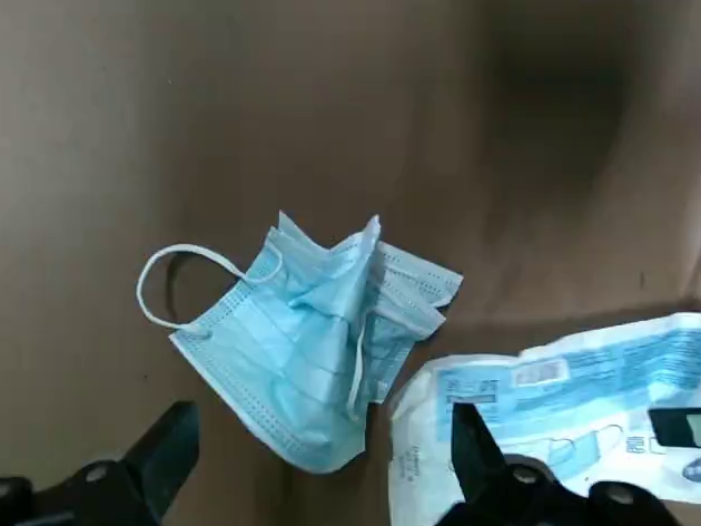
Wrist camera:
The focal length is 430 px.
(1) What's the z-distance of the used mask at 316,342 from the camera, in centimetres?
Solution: 18.5cm
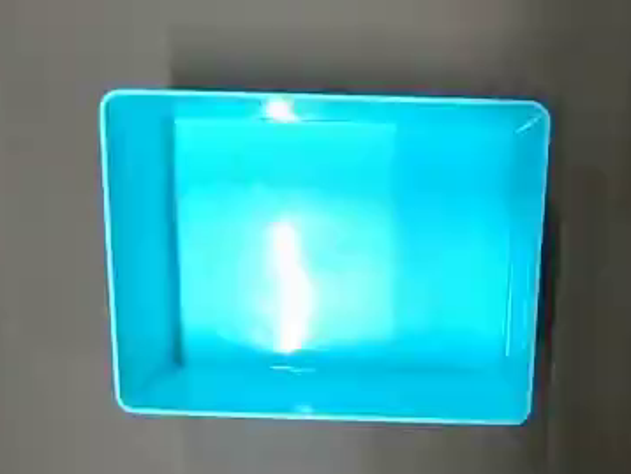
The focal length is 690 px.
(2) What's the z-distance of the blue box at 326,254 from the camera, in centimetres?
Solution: 61.2cm
